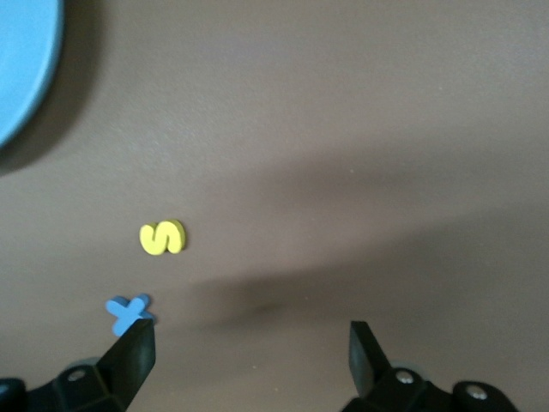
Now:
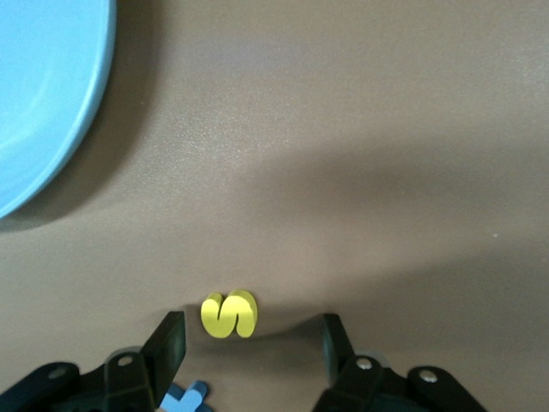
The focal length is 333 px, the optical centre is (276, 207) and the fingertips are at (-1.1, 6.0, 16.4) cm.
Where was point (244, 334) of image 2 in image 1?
[174, 251]
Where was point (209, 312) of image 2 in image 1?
[146, 235]
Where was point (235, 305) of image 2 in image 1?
[166, 229]
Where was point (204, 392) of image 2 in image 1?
[146, 301]
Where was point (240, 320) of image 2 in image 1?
[170, 240]
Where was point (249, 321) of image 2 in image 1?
[177, 241]
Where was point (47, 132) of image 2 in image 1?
[7, 100]
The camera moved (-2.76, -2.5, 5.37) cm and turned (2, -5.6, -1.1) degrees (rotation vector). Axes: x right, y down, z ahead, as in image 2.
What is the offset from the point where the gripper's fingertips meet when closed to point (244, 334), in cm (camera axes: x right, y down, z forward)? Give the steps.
In image 1: (174, 251)
Lens distortion: small
Corrected for the turn = (174, 251) rotated by (-2, 5.6, 1.1) degrees = (207, 260)
Disparity in y = 260 - 334 = -74 px
Pixels from centre = 260 - 207 = 53 px
Depth = (focal length × move down - pixels from centre × move ahead) / disparity = (333 × (-2.5) - 53 × 5.37) / (-74) = (-832.5 - 284.61) / (-74) = -1117.11 / (-74) = 15.1 cm
Right of the camera = (x - centre x) × depth / focal length = (244 - 276) × 15.1 / 333 = -1.5 cm
Down from the camera = (y - centre y) × depth / focal length = (334 - 207) × 15.1 / 333 = 5.8 cm
Offset = (right, down, depth) - fingertips = (-1.5, 5.8, 15.1) - (-1.1, 6.0, 16.4) = (-0.4, -0.2, -1.3) cm
Is that point where the fingertips would close? yes
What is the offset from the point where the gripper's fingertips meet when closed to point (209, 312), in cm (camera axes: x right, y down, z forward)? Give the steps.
In image 1: (146, 235)
Lens distortion: small
Corrected for the turn = (146, 235) rotated by (-2, 5.6, 1.1) degrees = (181, 244)
Disparity in y = 244 - 312 = -68 px
Pixels from centre = 244 - 207 = 37 px
Depth = (focal length × move down - pixels from centre × move ahead) / disparity = (333 × (-2.5) - 37 × 5.37) / (-68) = (-832.5 - 198.69) / (-68) = -1031.19 / (-68) = 15.2 cm
Right of the camera = (x - centre x) × depth / focal length = (209 - 276) × 15.2 / 333 = -3.1 cm
Down from the camera = (y - centre y) × depth / focal length = (312 - 207) × 15.2 / 333 = 4.8 cm
Offset = (right, down, depth) - fingertips = (-3.1, 4.8, 15.2) - (-1.1, 6.0, 16.4) = (-2.0, -1.2, -1.2) cm
Is that point where the fingertips would close? maybe
